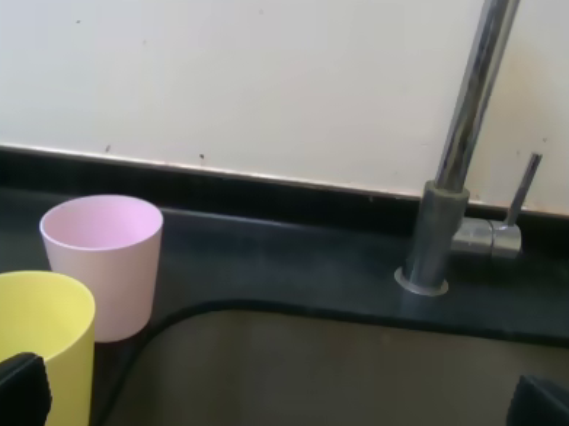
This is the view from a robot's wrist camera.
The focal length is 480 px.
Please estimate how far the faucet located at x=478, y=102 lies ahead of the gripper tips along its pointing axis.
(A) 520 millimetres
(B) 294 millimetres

B

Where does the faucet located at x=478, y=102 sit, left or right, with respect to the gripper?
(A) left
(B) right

B

